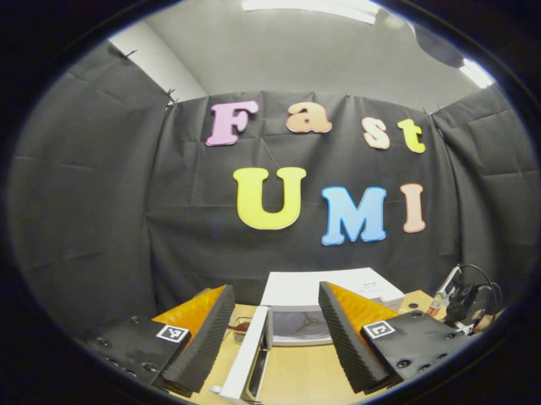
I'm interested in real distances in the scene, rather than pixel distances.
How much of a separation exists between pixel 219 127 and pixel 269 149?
35.0 cm

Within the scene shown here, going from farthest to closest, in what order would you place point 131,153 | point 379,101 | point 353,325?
point 379,101 → point 131,153 → point 353,325

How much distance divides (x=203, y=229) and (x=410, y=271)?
117.0 cm

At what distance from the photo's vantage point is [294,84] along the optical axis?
6.450 ft

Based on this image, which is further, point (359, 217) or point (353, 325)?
point (359, 217)

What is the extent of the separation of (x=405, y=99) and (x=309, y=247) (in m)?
2.692

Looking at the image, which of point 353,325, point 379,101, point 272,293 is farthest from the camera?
point 379,101

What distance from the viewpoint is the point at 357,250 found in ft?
2.594

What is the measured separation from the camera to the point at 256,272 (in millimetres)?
787

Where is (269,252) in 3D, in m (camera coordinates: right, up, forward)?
(-0.007, -0.265, 0.803)

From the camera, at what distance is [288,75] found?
182.5 cm

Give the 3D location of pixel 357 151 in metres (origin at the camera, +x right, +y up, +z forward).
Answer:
(0.477, 0.324, 0.872)

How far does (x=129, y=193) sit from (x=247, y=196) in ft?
2.013

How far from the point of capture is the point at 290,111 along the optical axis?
93.7 cm

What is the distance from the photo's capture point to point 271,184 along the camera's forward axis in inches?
34.26

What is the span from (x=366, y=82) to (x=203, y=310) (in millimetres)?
2726

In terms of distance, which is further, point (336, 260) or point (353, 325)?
point (336, 260)

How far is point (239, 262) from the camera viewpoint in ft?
2.610

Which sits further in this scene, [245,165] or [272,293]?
[245,165]

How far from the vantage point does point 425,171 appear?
31.89 inches

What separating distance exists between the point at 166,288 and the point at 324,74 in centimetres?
291.8

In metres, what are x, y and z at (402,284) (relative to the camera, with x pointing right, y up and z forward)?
(0.756, -0.535, 0.720)

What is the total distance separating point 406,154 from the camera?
0.846 m
